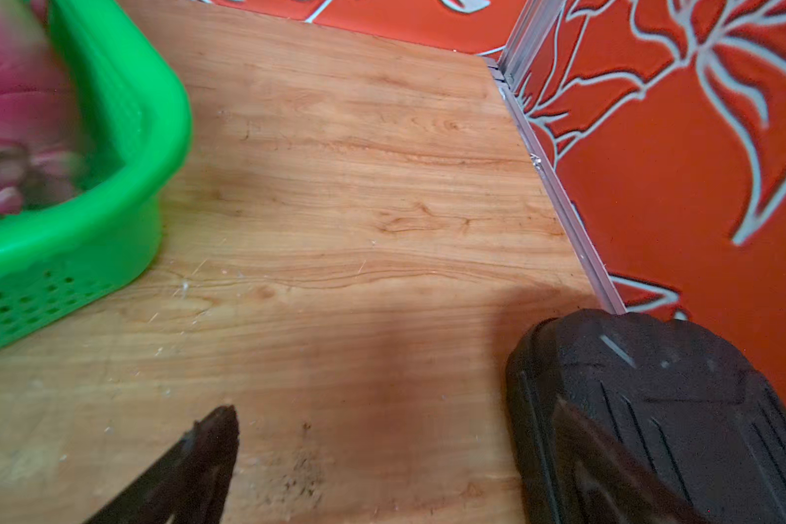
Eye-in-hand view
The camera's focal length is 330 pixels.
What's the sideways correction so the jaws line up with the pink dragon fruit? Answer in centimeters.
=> Roughly 19 centimetres left.
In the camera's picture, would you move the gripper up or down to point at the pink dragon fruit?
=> Up, in its own frame.
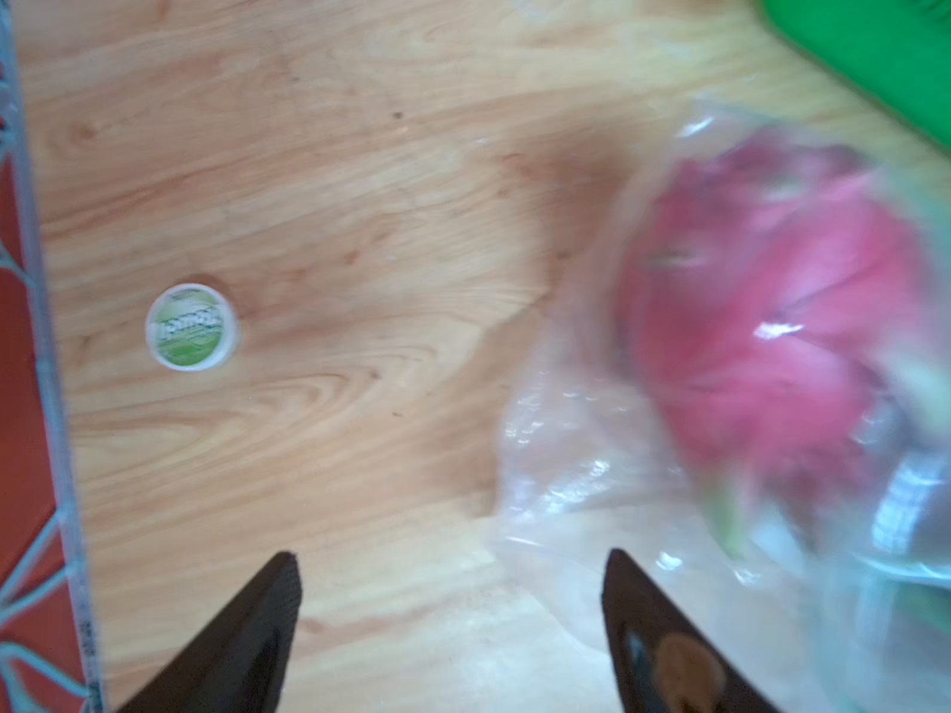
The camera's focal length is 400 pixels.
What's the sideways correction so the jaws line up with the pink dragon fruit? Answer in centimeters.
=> Roughly 10 centimetres right.
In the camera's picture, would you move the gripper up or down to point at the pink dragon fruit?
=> Up, in its own frame.
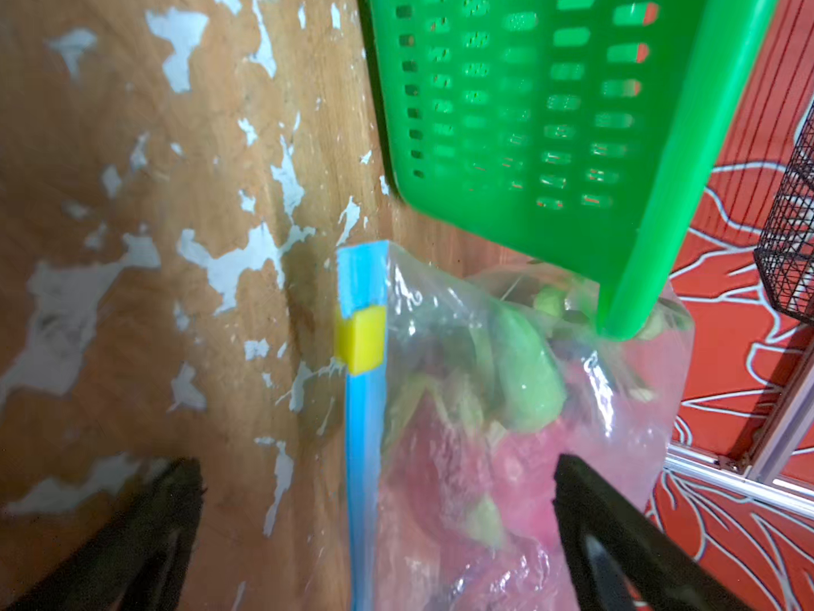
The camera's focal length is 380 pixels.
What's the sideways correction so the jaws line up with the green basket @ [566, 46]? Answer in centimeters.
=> Roughly 5 centimetres right.
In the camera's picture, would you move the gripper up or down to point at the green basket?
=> Up, in its own frame.
